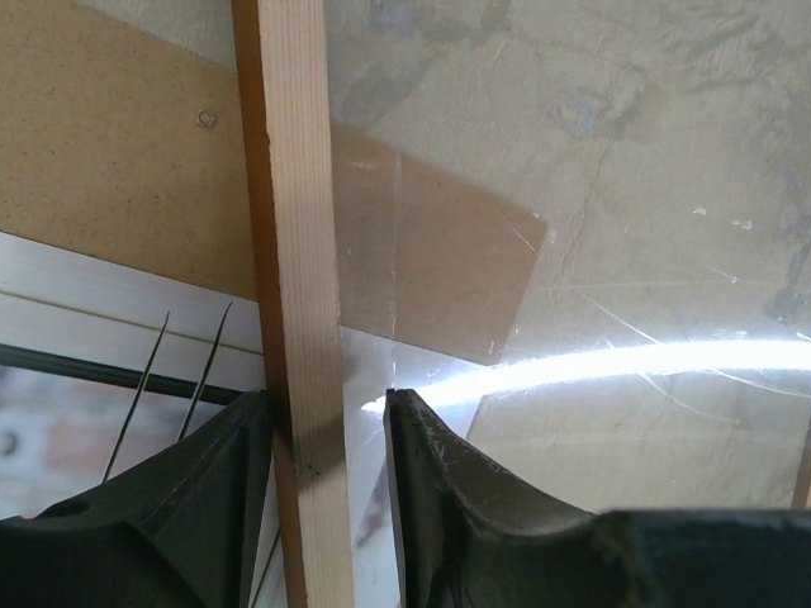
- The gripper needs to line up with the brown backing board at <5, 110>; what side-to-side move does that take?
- 6.6 centimetres left
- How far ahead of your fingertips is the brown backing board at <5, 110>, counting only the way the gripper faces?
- Approximately 2.4 centimetres
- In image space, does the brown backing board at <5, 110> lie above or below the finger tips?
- Above
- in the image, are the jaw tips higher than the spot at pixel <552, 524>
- Yes
